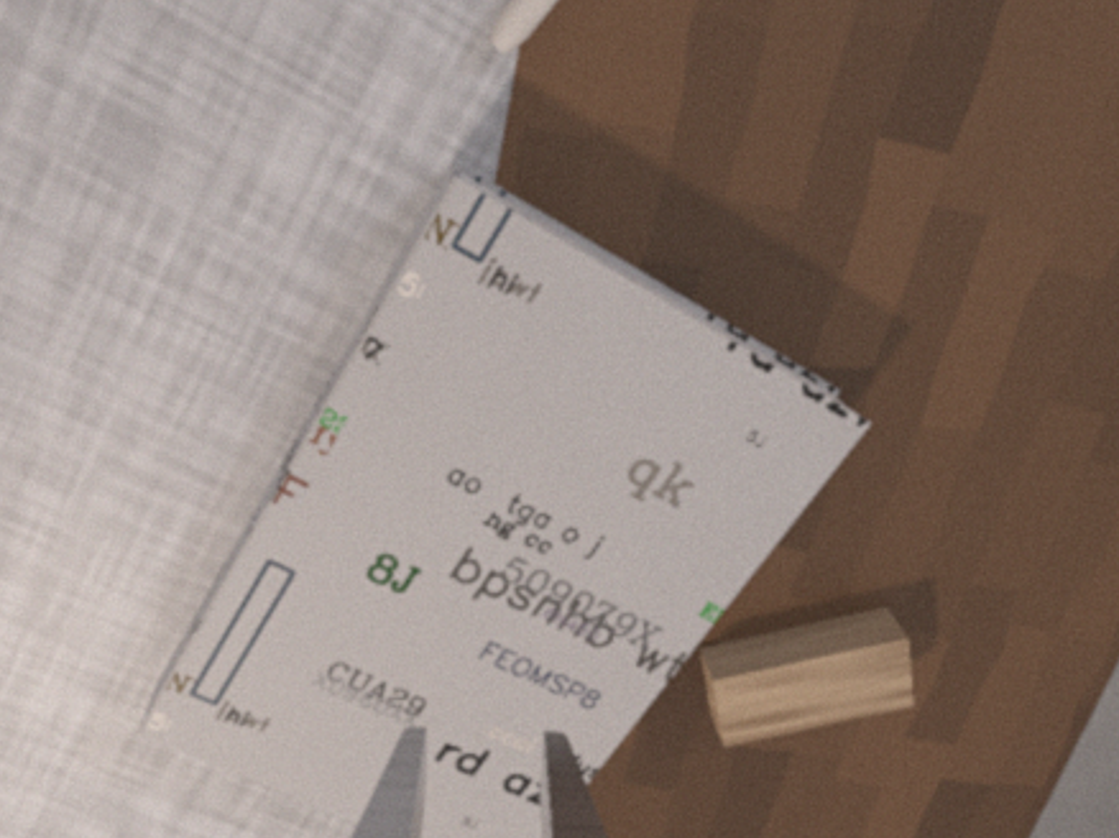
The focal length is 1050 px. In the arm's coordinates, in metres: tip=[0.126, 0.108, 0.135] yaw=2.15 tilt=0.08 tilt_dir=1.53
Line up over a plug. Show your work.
Plug: pixel (532, 1)
Where the gripper would land: (451, 245)
Error right in the picture ≈ 0.021 m
Error up in the picture ≈ 0.061 m
Picture right, in the arm's axes = (cos(yaw), sin(yaw)) = (cos(2.15), sin(2.15)) = (-0.547, 0.837)
Picture up, in the arm's axes = (-sin(yaw), cos(yaw)) = (-0.837, -0.547)
Move = error right × picture right + error up × picture up = 0.021 × (-0.547, 0.837) + 0.061 × (-0.837, -0.547) = (-0.063, -0.016) m
Target = tip + move = (0.126, 0.108) + (-0.063, -0.016) = (0.063, 0.092) m
Length of the move = √((-0.063)² + (-0.016)²) = 0.065 m
Lined up to begin with (within 0.02 m)? 0.065 ≥ 0.02, so no
